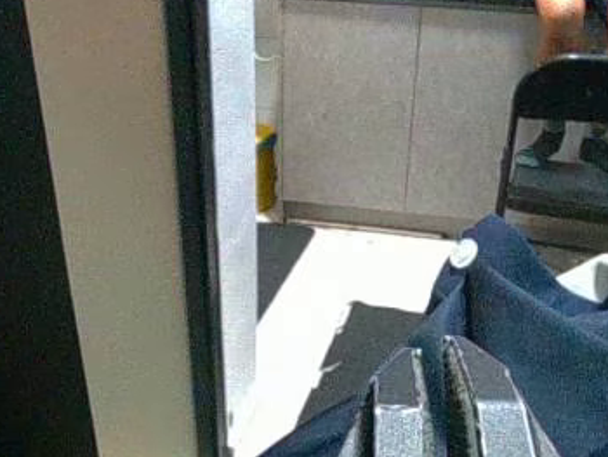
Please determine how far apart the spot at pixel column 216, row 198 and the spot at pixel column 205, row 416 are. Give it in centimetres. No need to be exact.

I get 34 cm.

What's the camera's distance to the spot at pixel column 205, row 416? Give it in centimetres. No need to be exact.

I'd say 109 cm.

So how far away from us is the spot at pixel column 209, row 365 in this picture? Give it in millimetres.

Close to 1064 mm.

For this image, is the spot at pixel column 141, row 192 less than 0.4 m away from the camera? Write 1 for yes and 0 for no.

0

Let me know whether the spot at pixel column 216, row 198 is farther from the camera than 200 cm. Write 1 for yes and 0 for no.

0

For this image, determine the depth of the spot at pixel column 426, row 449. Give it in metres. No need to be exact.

Around 0.08 m.

